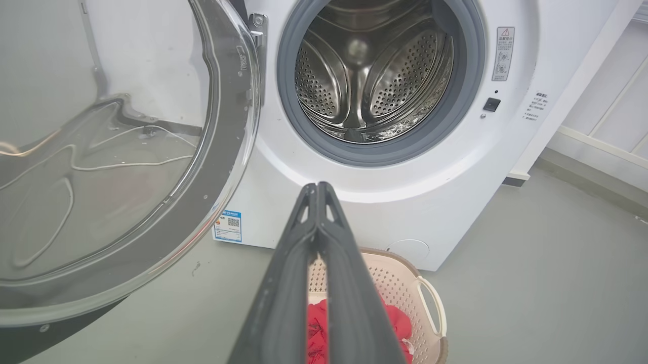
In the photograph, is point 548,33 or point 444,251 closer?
point 548,33

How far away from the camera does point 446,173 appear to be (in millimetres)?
504

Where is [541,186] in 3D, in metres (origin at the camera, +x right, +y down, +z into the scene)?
(1.138, 0.060, 1.249)

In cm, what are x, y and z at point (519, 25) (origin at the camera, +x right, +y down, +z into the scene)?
(29.8, -22.6, 35.8)

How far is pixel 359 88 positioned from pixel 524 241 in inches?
31.95

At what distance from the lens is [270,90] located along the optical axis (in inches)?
17.11

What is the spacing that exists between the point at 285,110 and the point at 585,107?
1856mm

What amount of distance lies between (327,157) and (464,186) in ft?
0.944

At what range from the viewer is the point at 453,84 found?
434 millimetres

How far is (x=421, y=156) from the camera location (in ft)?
1.622

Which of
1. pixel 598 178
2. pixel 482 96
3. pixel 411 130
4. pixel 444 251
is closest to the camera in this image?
pixel 482 96

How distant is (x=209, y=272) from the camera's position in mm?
600

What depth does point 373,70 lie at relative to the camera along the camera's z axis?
75.9 centimetres

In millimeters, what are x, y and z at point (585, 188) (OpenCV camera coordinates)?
(1505, 77, 1342)

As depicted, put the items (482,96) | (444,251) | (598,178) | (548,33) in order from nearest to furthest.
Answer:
(548,33)
(482,96)
(444,251)
(598,178)

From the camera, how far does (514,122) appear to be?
1.390 ft

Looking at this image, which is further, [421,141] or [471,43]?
[421,141]

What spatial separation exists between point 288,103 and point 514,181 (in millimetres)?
1262

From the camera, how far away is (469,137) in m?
0.465

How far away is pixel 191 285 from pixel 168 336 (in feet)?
0.361

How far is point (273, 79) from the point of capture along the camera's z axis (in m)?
0.424

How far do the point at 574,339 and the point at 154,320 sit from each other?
100.8 cm

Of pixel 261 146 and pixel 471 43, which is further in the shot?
pixel 261 146
